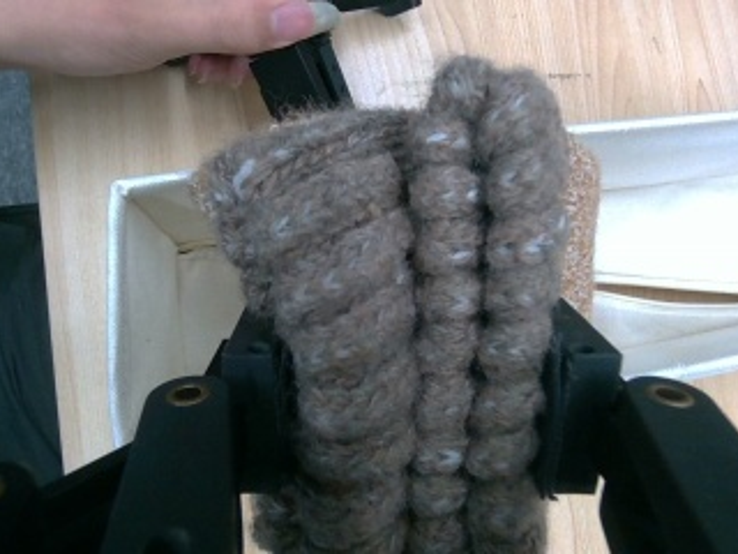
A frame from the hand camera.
> Is it the case that the box at pixel (723, 220) is closer to the camera than the thick brown knitted cloth at pixel (411, 289)? (yes/no)
no
> If I'm looking through this camera, how far away is the point at (326, 58)? Use inches. Leave out the unit.
8.8
> Can you tell how far the point at (342, 137) is from the camera? Use inches. Leave out the unit.
3.1
> What's the depth of the point at (330, 532) in this frame? Use inches. Leave out the unit.
3.0
> So how far is the thick brown knitted cloth at pixel (411, 289) from the box at pixel (723, 220)? Use inches. Leave out the unit.
12.3
> Tell me how far into the scene the point at (337, 225) sits, measured from the camera. Use inches. Leave out the unit.
3.0
